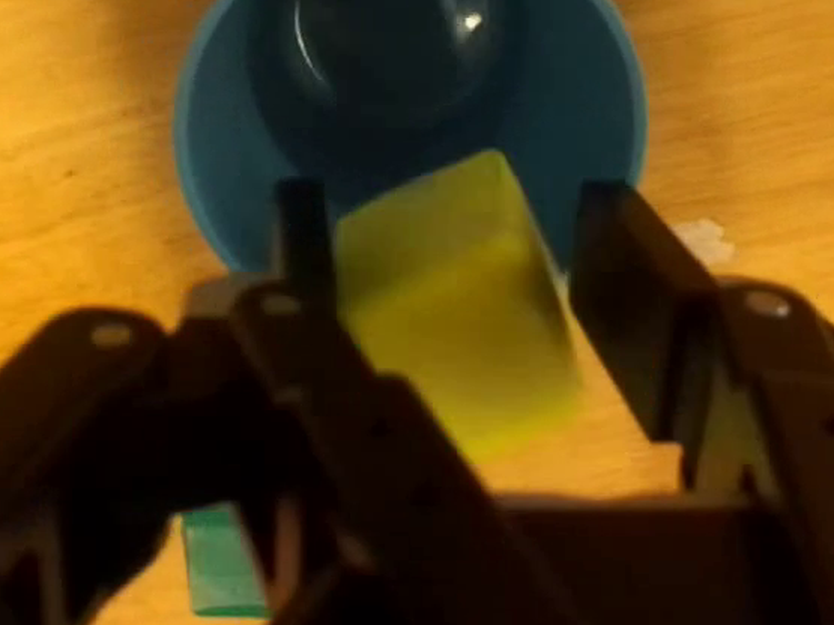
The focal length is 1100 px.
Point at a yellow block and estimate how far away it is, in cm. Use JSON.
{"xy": [459, 316], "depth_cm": 15.3}
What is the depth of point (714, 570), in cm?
8.8
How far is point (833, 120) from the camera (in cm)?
26.3
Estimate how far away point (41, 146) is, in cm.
28.9
